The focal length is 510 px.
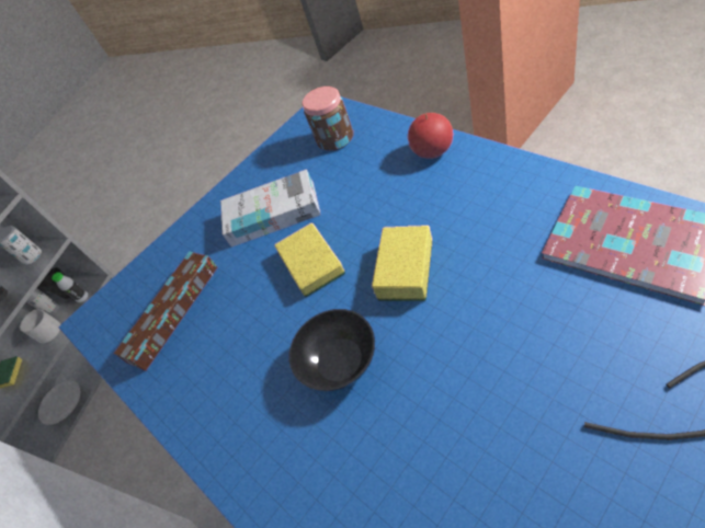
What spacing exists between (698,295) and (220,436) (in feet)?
2.103

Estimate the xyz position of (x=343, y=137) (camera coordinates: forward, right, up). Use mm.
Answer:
(984, -17, 246)

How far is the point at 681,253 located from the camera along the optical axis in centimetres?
66.0

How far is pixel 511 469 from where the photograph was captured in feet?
1.895

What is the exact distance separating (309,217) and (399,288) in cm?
25.9

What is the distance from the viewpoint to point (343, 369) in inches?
27.80

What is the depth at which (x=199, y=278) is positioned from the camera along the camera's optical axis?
2.830ft

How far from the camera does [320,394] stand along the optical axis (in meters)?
0.697

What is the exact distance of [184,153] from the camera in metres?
2.598

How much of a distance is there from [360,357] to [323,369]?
0.054 meters

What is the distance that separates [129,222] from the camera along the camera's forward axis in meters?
2.373

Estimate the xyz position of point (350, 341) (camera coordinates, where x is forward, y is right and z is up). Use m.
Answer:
(0.730, -0.003, -0.110)

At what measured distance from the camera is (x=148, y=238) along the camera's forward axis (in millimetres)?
2269

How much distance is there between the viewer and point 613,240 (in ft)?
2.294

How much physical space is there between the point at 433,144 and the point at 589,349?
420 millimetres

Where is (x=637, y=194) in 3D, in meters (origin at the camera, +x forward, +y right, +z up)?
(0.750, 0.425, 0.104)

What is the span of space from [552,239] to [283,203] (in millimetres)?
449
